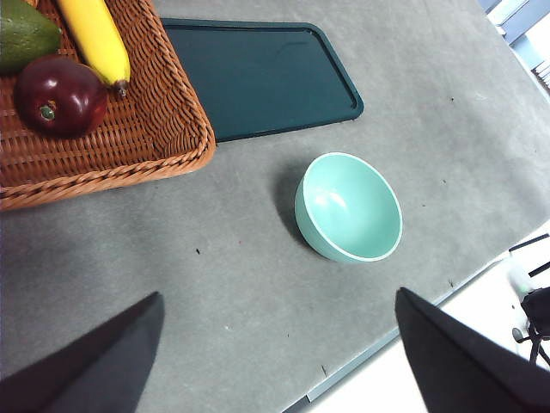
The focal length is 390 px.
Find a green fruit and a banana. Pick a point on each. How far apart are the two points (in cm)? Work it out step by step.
Green fruit: at (26, 33), depth ≈ 30.5 cm
Banana: at (97, 39), depth ≈ 34.2 cm
Difference in the image plane ≈ 4.1 cm
Depth difference = 34.2 − 30.5 = 3.7 cm
Straight-line distance = √(difference in the image plane² + depth difference²) = √(4.1² + 3.7²) = 5.5 cm
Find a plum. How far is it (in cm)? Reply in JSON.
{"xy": [60, 95], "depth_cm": 28.9}
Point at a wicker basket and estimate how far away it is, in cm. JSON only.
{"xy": [164, 129], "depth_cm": 36.1}
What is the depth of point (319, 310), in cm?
38.5
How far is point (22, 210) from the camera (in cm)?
30.2
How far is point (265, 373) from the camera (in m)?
0.33
